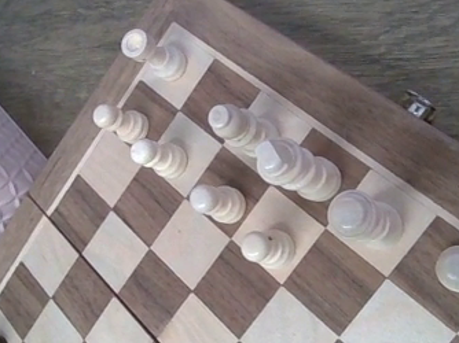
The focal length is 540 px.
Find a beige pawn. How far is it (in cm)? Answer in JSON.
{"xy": [129, 124], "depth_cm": 25.6}
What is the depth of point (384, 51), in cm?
24.1
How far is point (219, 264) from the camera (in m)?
0.235
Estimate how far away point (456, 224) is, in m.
0.194
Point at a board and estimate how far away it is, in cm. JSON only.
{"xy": [246, 332], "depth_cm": 22.5}
